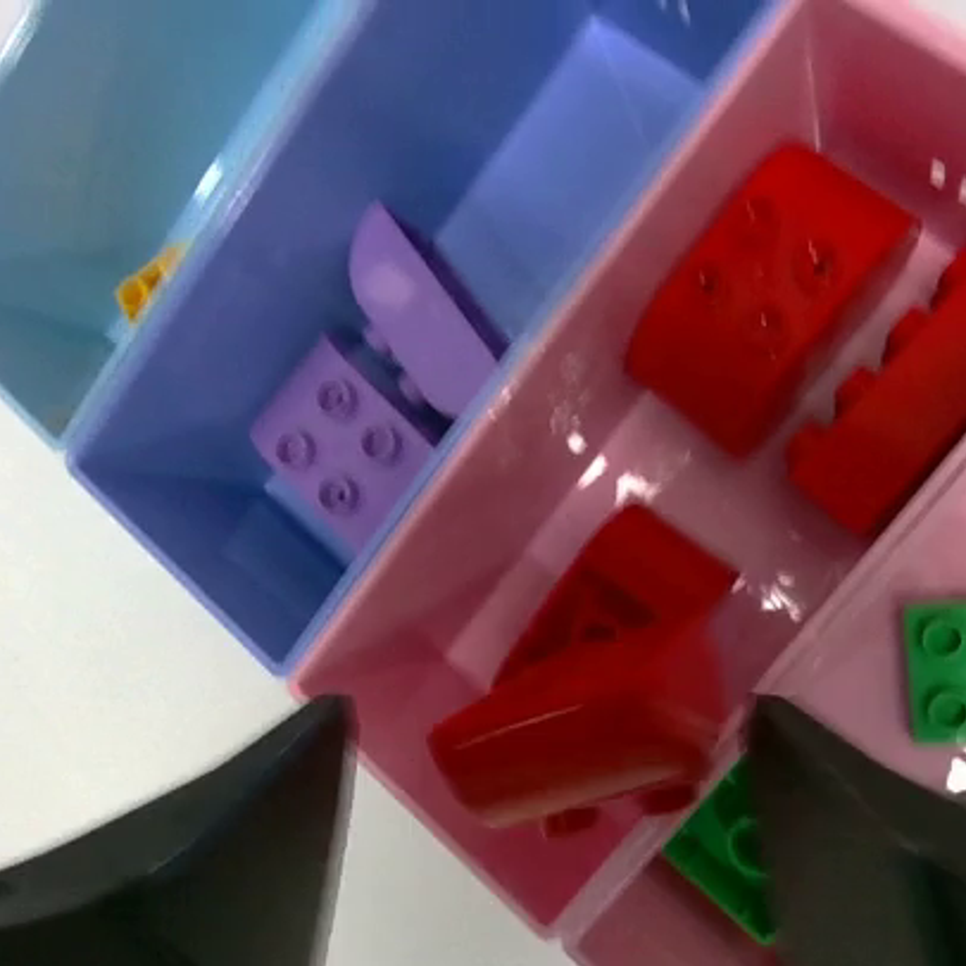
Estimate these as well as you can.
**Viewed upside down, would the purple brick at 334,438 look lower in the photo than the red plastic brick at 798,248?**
no

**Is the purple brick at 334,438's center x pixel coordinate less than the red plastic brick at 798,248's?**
yes

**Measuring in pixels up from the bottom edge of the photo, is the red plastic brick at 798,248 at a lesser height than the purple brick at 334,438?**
no

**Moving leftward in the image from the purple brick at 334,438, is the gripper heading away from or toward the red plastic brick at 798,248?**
away from

